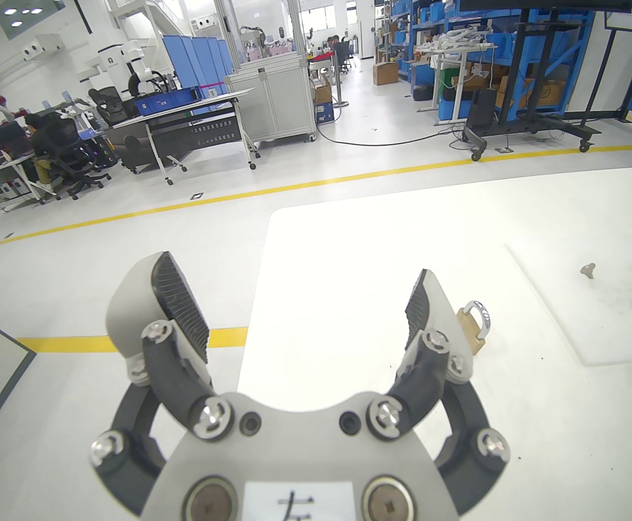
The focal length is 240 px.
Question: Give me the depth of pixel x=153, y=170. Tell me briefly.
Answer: Around 335 cm.

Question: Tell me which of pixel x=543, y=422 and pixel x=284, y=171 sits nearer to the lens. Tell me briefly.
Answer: Pixel x=543, y=422, I think.

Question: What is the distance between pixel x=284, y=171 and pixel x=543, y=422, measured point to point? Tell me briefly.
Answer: My estimate is 258 cm.

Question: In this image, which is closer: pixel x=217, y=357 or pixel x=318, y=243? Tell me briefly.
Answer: The nearer one is pixel x=318, y=243.

